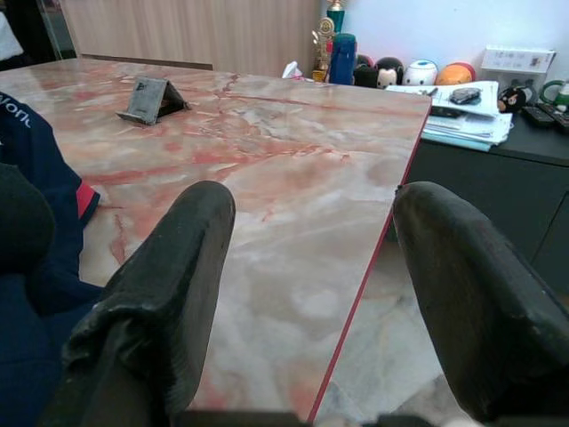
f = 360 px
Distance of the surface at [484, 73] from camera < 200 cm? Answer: Yes.
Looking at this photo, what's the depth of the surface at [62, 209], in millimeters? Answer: 250 mm.
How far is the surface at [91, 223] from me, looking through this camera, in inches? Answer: 11 in.
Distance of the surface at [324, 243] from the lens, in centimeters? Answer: 26 cm.
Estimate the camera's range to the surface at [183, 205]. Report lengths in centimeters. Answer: 8 cm.
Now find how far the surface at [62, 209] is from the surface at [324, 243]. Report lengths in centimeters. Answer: 18 cm.
